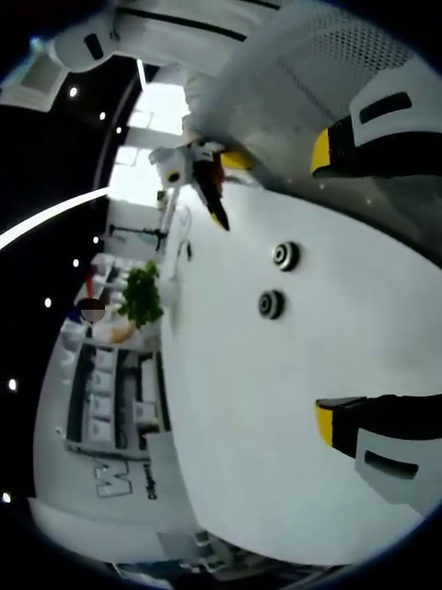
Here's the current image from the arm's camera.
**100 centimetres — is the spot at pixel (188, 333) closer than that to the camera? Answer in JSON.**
{"result": true}

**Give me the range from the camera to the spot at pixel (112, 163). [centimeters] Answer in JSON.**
{"result_cm": 357.5}

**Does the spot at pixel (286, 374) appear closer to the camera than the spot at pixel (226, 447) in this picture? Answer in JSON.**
{"result": true}

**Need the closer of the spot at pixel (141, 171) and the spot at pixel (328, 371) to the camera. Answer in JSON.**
{"result": "spot at pixel (328, 371)"}

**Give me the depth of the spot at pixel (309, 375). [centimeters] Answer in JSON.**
{"result_cm": 20.5}

